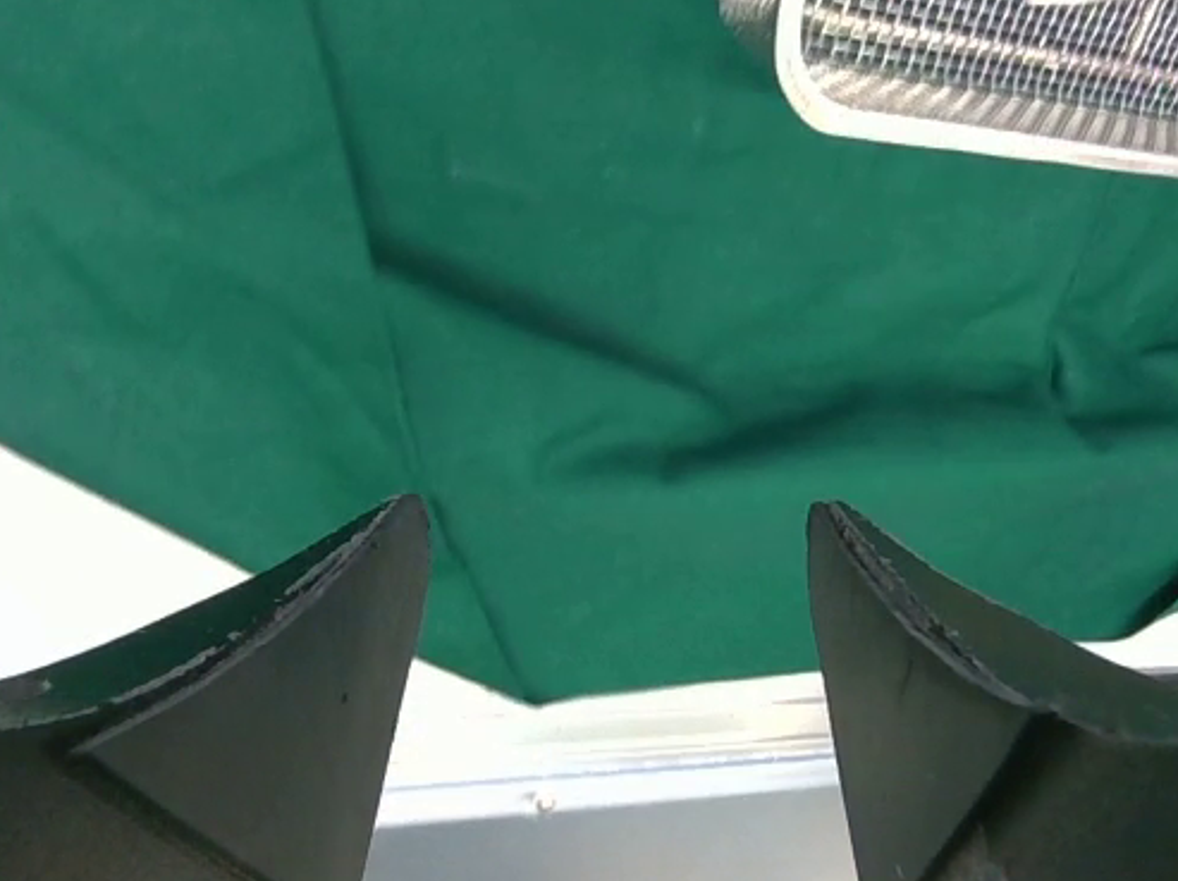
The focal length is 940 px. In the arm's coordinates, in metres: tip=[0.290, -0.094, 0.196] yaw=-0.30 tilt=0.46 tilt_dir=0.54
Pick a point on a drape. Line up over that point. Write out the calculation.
Drape: pixel (491, 256)
Spot straight below the gripper: (465, 181)
Offset right in the image ~ 0.006 m
Offset up in the image ~ -0.026 m
Image right, in the arm's axes = (cos(yaw), sin(yaw)) = (cos(-0.30), sin(-0.30)) = (0.955, -0.296)
Image up, in the arm's axes = (-sin(yaw), cos(yaw)) = (0.296, 0.955)
Move = offset right * image right + offset up * image up = 0.006 * (0.955, -0.296) + (-0.026) * (0.296, 0.955) = (-0.002, -0.027) m
New position = tip + move = (0.290, -0.094) + (-0.002, -0.027) = (0.288, -0.121) m
Distance to move = sqrt((-0.002)**2 + (-0.027)**2) = 0.027 m
Lined up before moving (within 0.02 m)? 0.027 >= 0.02, so no
